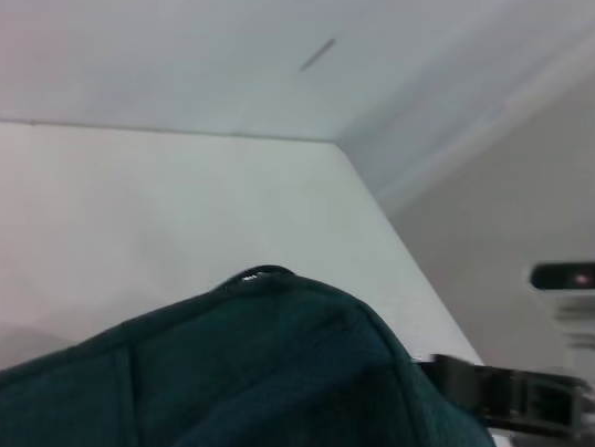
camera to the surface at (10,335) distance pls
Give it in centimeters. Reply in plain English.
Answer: Roughly 36.3cm from the viewpoint.
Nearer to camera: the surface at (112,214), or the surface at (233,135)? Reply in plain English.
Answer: The surface at (112,214) is closer to the camera.
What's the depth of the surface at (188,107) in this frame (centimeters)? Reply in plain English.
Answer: Somewhere near 56.4cm.
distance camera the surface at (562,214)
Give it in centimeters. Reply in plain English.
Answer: It's about 139.6cm away.
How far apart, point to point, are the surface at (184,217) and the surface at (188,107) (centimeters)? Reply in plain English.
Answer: That's roughly 9.6cm.
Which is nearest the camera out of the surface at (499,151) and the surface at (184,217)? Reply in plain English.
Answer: The surface at (184,217) is nearer.
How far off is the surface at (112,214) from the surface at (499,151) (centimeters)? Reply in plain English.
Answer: approx 110.8cm
